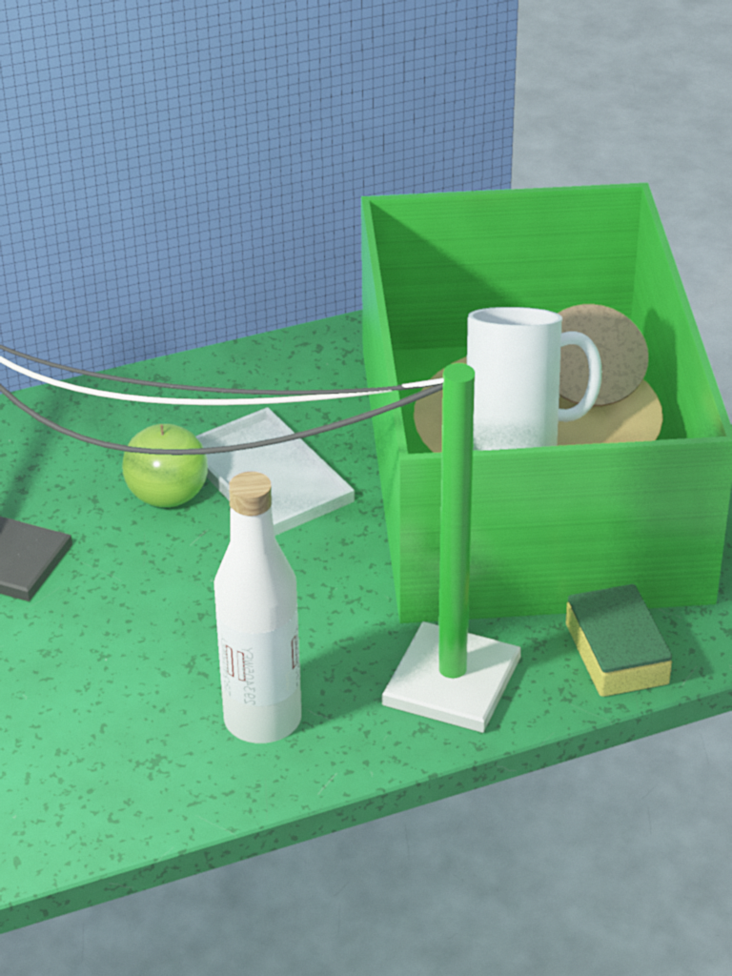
depth to the sponge at pixel (619, 640) (centimetres): 171
the tray at pixel (283, 463)/the bottle at pixel (257, 620) farther from lens: tray
camera-nearest of pixel (728, 402) and the coaster at pixel (612, 350): coaster at pixel (612, 350)
dist the sponge at pixel (619, 640) to the bottle at pixel (257, 620) (centimetres): 30
pixel (439, 430) camera depth (centimetres): 182
viewer distance to pixel (177, 651) (centimetres): 175
pixel (649, 612) camera distance (centimetres): 173
camera proximity pixel (436, 684) vs pixel (696, 282): pixel (436, 684)
